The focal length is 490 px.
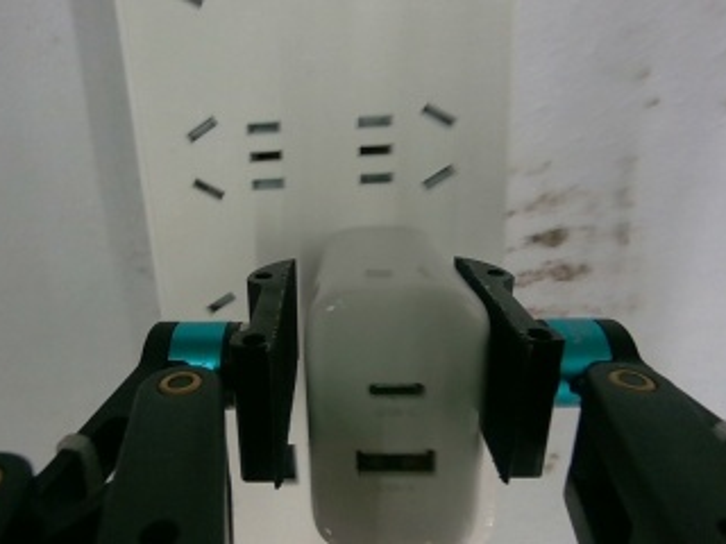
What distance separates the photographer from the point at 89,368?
0.510 feet

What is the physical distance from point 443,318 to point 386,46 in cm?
6.5

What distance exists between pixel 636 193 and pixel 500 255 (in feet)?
0.18

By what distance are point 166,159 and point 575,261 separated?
0.12 meters

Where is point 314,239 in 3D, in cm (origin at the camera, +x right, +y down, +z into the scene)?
(-1.2, -0.8, 11.9)

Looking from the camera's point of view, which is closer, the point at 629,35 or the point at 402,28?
the point at 402,28

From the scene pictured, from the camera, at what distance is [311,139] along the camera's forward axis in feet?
0.37

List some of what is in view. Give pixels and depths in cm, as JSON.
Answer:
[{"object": "strip", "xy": [184, 69], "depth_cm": 10.8}]

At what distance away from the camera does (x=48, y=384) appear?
15.6cm

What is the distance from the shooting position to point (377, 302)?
2.96 inches

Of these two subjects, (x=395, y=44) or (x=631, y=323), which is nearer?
(x=395, y=44)

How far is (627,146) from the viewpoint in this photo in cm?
14.4

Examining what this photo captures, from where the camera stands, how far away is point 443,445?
0.269 ft

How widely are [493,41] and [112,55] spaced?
0.332 ft

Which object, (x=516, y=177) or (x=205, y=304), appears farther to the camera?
(x=516, y=177)

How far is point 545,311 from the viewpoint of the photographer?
0.15 meters

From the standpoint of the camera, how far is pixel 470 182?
117mm

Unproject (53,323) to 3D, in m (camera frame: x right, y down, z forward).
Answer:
(-0.100, 0.017, 0.151)
